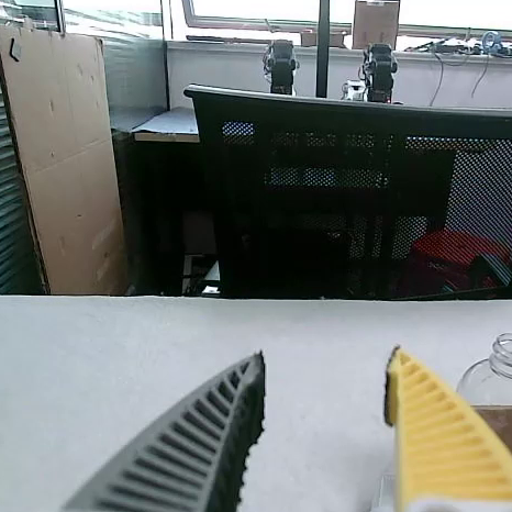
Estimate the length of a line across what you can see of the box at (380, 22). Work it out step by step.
Real span ≈ 17.7 cm
Edges: (353, 22), (398, 22)
Apparent span = 398 - 353 = 45 px
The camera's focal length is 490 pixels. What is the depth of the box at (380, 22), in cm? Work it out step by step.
Distance from the camera = focal length * real span / apparent span = 490 * 17.7 / 45 = 192.7 cm
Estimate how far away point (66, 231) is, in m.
1.066
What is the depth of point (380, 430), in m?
0.327
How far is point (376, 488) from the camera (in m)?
0.284
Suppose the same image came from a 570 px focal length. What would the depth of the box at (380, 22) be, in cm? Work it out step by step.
Distance from the camera = focal length * real span / apparent span = 570 * 17.7 / 45 = 224.2 cm
